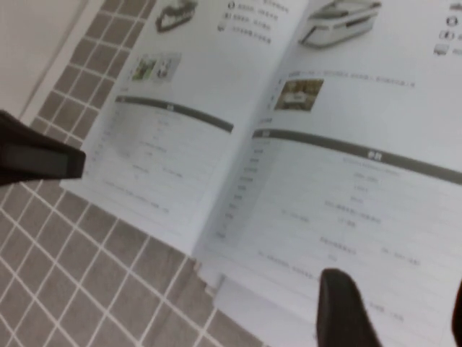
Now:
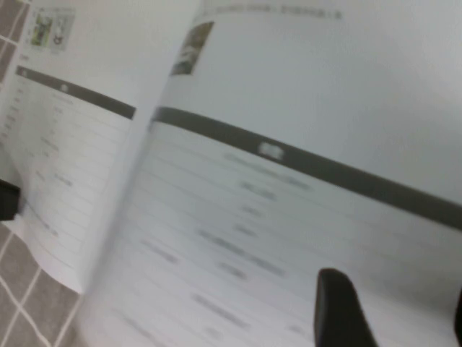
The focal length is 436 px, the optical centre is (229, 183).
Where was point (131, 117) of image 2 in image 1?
[230, 130]
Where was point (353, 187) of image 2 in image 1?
[402, 163]
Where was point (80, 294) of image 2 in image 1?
[187, 254]
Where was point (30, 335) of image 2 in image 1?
[141, 289]
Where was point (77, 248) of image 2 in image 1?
[186, 220]
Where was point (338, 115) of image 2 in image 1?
[390, 122]
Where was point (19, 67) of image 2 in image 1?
[118, 96]
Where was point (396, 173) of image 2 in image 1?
[428, 154]
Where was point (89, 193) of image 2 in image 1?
[196, 181]
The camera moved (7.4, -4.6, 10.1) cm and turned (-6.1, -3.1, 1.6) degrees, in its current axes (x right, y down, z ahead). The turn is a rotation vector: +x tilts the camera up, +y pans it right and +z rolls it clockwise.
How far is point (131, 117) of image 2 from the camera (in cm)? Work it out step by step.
Same point in image 1: (230, 130)
Lens distortion: small
With the camera's turn undone = (230, 130) rotated by (6.1, 3.1, -1.6) degrees = (252, 82)
Disparity in x = 252 - 131 = 121 px
Pixels from centre = 252 - 229 = 23 px
Depth = (focal length * move right - pixels from centre * move ahead) / disparity = (436 * 7.4 - 23 * 10.1) / 121 = (3226.4 - 232.3) / 121 = 2994.1 / 121 = 24.7 cm
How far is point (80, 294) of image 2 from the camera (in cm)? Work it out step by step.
Same point in image 1: (187, 254)
Lens distortion: small
With the camera's turn undone = (187, 254) rotated by (6.1, 3.1, -1.6) degrees = (212, 208)
Disparity in x = 212 - 80 = 132 px
Pixels from centre = 212 - 229 = -17 px
Depth = (focal length * move right - pixels from centre * move ahead) / disparity = (436 * 7.4 - (-17) * 10.1) / 132 = (3226.4 - (-171.7)) / 132 = 3398.1 / 132 = 25.7 cm
